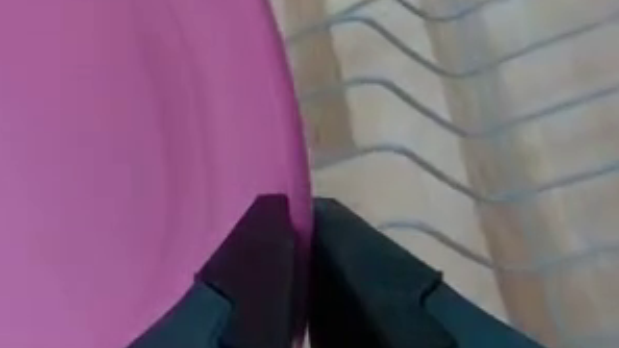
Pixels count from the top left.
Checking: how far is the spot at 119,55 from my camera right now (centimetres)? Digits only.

12.1

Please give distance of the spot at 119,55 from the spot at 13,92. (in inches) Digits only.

1.1

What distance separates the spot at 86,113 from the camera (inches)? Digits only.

5.0

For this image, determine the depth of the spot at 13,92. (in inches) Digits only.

5.2

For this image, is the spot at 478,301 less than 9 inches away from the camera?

No

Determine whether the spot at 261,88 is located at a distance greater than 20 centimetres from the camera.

No

